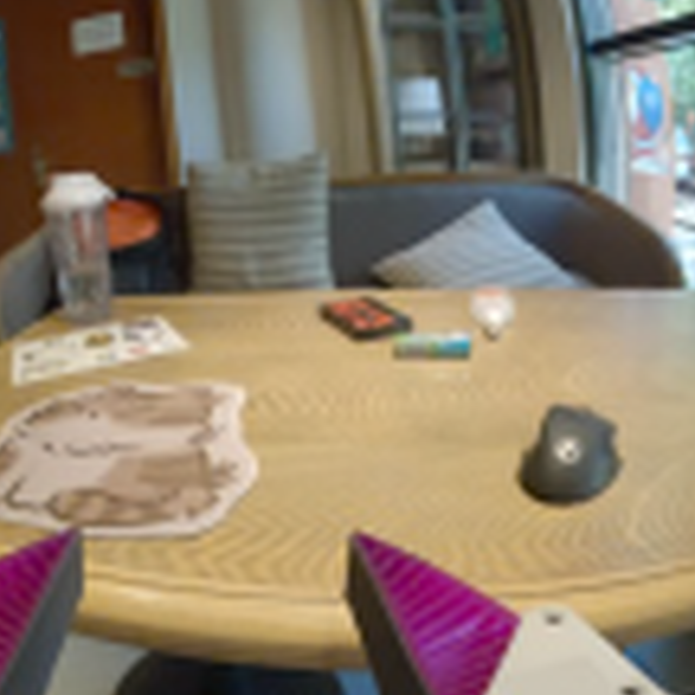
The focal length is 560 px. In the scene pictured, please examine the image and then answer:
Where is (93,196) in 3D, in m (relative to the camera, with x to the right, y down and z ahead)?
(-0.348, -0.215, 0.711)

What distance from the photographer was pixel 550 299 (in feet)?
2.740

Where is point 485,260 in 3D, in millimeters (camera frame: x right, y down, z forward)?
(393, -236, 1530)

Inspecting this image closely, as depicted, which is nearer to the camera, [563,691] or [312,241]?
[563,691]

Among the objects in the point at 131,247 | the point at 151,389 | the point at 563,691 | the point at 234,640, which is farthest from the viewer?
the point at 131,247

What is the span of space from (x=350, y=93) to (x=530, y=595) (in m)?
2.921

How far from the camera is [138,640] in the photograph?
28.3 cm

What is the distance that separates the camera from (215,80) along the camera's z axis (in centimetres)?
278.2

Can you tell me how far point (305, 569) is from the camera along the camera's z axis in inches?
12.56

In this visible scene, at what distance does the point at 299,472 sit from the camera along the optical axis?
0.417 m

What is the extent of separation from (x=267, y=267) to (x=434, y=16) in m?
1.670

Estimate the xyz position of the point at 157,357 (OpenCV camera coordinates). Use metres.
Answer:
(-0.224, 0.012, 0.644)

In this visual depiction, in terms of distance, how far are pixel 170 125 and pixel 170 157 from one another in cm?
18.6

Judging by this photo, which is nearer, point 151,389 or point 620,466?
point 620,466

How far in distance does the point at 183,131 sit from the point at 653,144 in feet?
7.795

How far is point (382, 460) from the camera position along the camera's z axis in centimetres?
43.6

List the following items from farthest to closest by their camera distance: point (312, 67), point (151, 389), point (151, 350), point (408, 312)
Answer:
point (312, 67), point (408, 312), point (151, 350), point (151, 389)

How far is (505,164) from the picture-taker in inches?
107.45

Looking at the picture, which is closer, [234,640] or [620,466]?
[234,640]

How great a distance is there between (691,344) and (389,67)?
88.85 inches

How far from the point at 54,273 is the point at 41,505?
1.403 metres

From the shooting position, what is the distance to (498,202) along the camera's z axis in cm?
174.3

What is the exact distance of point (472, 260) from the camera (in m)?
1.536
